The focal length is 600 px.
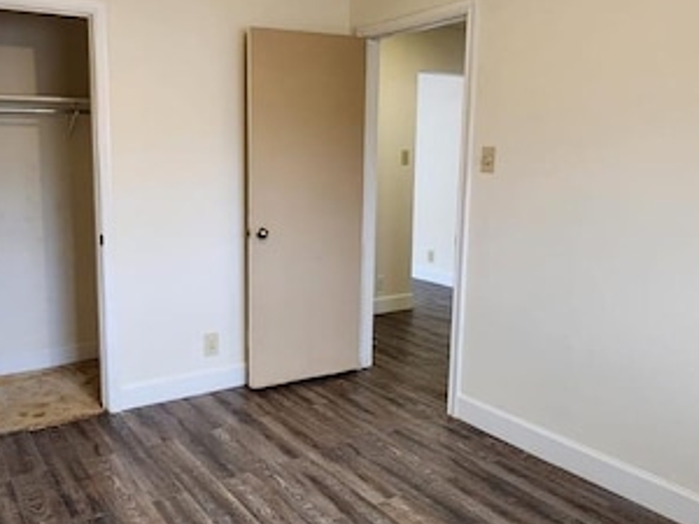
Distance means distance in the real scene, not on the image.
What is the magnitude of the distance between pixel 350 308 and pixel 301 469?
1.27 metres

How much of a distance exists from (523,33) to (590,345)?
1358 millimetres

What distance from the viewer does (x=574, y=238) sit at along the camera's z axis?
2.70 metres

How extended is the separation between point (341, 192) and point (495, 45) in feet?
3.76

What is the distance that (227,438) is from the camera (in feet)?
9.39

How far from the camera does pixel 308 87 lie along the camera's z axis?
3.34 metres

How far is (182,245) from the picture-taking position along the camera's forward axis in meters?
3.16

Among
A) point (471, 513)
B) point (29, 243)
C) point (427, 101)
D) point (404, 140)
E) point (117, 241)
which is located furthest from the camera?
point (427, 101)

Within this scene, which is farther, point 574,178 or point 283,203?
point 283,203

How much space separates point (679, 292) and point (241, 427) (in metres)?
1.94

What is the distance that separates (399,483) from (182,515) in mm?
898

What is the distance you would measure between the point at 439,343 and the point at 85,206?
2.62 metres

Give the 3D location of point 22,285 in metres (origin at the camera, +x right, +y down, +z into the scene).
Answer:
(-2.04, 0.14, 3.45)

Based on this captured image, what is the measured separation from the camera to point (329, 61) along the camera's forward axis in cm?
339

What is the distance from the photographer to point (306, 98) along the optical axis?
334cm

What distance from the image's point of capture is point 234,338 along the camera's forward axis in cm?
345

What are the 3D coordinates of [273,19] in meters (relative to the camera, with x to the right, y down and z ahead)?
(-0.45, -1.37, 3.33)

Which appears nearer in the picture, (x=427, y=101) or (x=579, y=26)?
(x=579, y=26)

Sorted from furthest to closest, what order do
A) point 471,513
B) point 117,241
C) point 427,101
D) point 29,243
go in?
point 427,101 → point 29,243 → point 117,241 → point 471,513

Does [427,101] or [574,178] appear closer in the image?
[574,178]

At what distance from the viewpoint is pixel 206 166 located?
317cm

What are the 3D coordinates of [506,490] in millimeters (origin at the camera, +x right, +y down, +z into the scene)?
(594, 913, 2632)

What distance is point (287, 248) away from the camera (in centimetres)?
341
